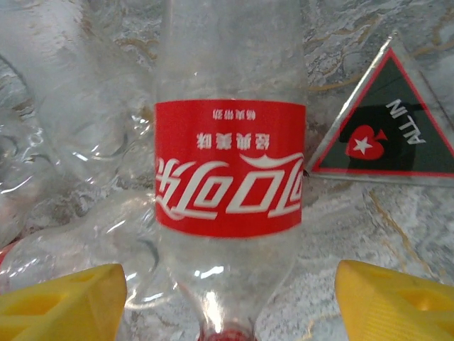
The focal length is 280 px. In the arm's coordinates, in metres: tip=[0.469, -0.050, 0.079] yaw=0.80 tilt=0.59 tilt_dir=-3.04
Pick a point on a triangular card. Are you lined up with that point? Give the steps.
Triangular card: pixel (386, 128)
Where the gripper would land: (233, 273)
Error right in the picture: about 0.047 m
Error up in the picture: about 0.050 m
Picture right, in the arm's axes = (cos(yaw), sin(yaw)) = (cos(0.80), sin(0.80)) = (0.697, 0.717)
Picture up, in the arm's axes = (-sin(yaw), cos(yaw)) = (-0.717, 0.697)
Move = error right * picture right + error up * picture up = 0.047 * (0.697, 0.717) + 0.050 * (-0.717, 0.697) = (-0.003, 0.069) m
Target = tip + move = (0.469, -0.050) + (-0.003, 0.069) = (0.466, 0.019) m
Distance to move = sqrt((-0.003)^2 + 0.069^2) = 0.069 m
Lined up (within 0.02 m)? 0.069 >= 0.02, so no
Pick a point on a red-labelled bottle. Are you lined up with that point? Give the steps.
Red-labelled bottle: pixel (230, 167)
Where the gripper would land: (233, 273)
Error right in the picture: about 0.001 m
Error up in the picture: about 0.037 m
Picture right, in the arm's axes = (cos(yaw), sin(yaw)) = (cos(0.80), sin(0.80)) = (0.697, 0.717)
Picture up, in the arm's axes = (-sin(yaw), cos(yaw)) = (-0.717, 0.697)
Move = error right * picture right + error up * picture up = 0.001 * (0.697, 0.717) + 0.037 * (-0.717, 0.697) = (-0.026, 0.027) m
Target = tip + move = (0.469, -0.050) + (-0.026, 0.027) = (0.443, -0.023) m
Distance to move = sqrt((-0.026)^2 + 0.027^2) = 0.037 m
Lined up (within 0.02 m)? 0.037 >= 0.02, so no
